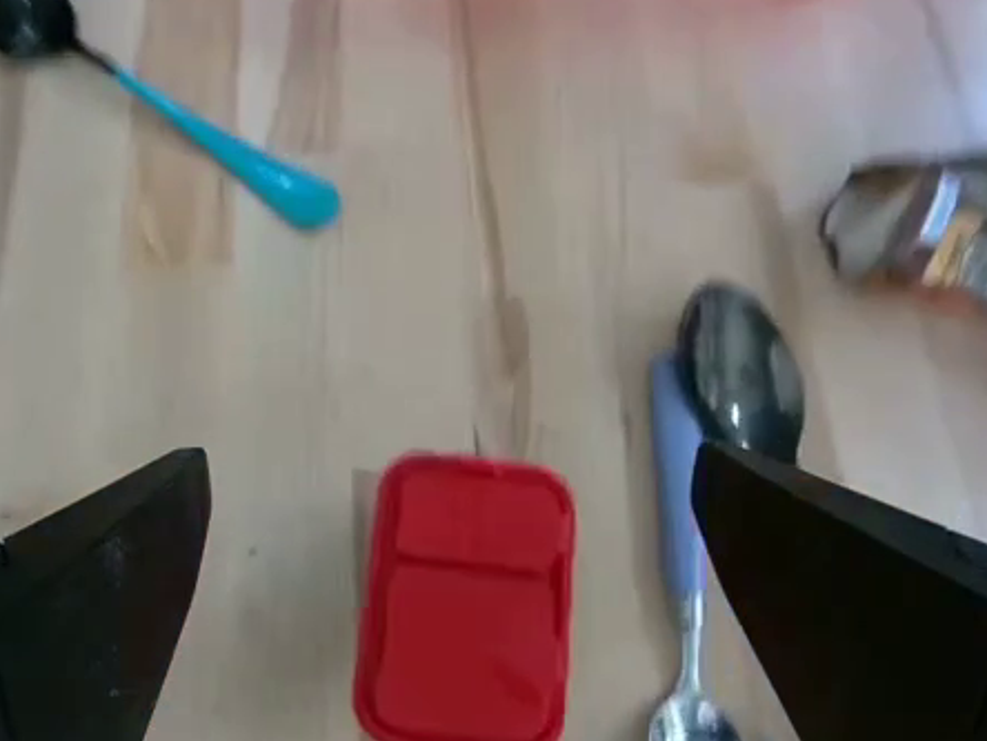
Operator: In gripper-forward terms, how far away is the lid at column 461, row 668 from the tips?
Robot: Approximately 2.8 centimetres
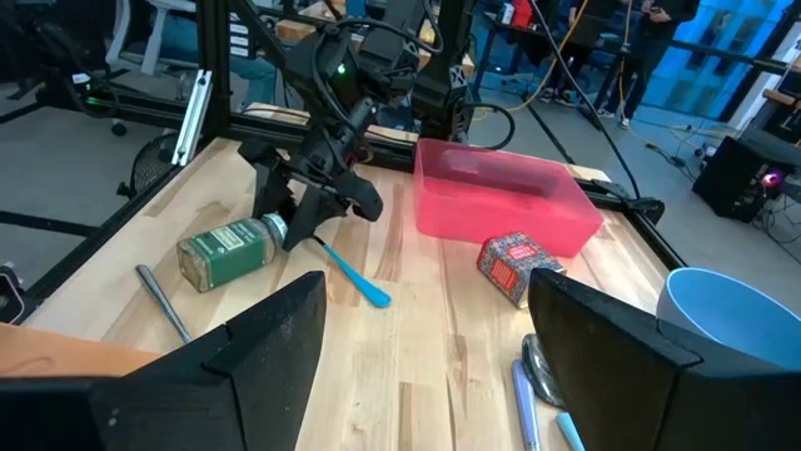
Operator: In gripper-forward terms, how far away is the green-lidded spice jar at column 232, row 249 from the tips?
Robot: Approximately 25.9 centimetres
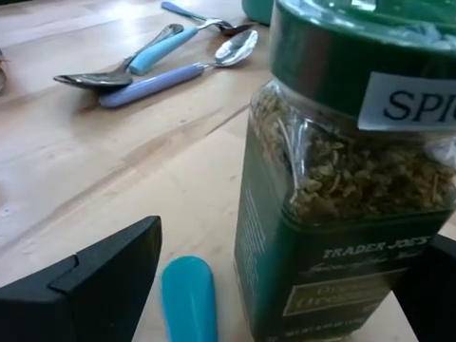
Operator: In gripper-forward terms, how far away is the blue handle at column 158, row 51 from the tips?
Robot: Approximately 19.4 centimetres
